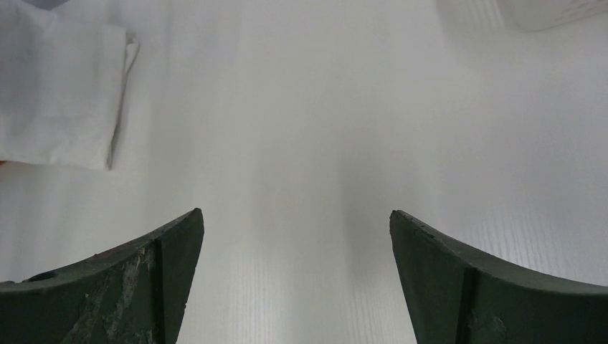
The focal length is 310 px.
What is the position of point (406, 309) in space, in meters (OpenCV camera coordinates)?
(0.083, 0.111, 0.251)

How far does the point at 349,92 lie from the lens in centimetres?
31.4

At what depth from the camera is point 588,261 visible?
214 mm

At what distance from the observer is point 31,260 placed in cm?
45.2

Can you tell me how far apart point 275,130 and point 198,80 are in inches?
5.67

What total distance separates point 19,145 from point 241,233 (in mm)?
416

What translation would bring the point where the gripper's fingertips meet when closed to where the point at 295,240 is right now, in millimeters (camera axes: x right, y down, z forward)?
(-4, 44, 151)

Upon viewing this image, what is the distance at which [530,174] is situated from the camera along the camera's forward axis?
9.38 inches

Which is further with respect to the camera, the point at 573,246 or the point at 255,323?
the point at 255,323

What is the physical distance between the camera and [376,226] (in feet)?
0.901

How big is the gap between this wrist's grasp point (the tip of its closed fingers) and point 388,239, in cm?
14.6

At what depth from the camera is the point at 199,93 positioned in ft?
1.295

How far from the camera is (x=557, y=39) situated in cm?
25.2

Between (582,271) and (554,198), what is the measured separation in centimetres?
5.3

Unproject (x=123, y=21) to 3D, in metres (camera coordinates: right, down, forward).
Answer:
(-0.295, -0.250, 0.500)

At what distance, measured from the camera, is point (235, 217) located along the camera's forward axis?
1.090 feet

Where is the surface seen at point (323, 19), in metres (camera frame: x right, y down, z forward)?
(0.022, -0.174, 0.347)

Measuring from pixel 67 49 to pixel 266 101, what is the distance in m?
0.397

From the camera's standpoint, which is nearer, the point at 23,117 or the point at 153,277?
the point at 153,277

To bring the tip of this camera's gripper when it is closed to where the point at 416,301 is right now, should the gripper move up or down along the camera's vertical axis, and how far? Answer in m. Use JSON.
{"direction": "down", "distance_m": 0.027}

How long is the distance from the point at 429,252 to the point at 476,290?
0.090 ft

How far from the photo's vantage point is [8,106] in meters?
0.476

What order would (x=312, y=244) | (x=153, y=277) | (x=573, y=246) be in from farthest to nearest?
(x=312, y=244), (x=573, y=246), (x=153, y=277)

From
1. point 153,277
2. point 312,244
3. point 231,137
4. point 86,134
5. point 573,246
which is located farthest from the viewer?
point 86,134

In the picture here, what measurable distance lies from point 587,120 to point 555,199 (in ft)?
0.216

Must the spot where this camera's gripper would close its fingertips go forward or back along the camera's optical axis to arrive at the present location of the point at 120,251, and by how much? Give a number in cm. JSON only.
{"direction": "back", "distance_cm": 5.4}

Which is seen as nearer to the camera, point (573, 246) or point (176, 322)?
point (176, 322)
